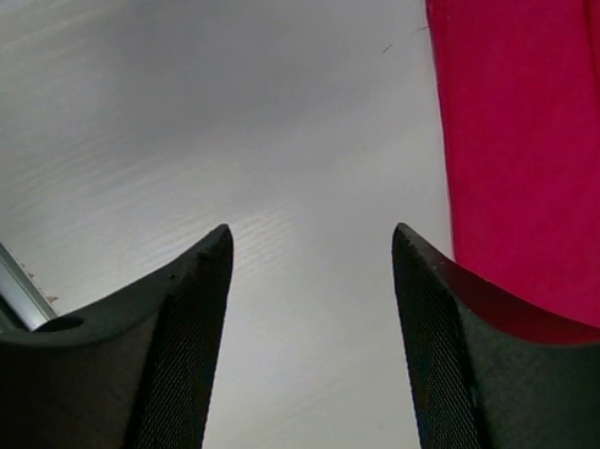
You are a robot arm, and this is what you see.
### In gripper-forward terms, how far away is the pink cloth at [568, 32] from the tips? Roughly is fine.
Around 120 millimeters.

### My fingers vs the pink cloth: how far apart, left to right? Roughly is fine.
125 millimeters to the right.

